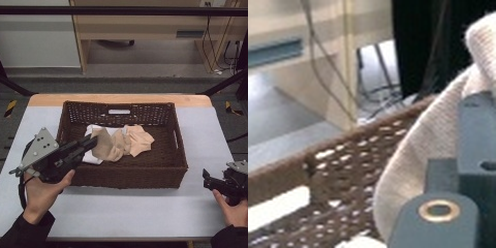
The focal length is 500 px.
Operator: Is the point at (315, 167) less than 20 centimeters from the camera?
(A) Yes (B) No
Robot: B
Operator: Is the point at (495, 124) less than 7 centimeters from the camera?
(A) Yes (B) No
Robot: B
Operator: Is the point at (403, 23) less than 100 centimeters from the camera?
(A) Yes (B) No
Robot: B
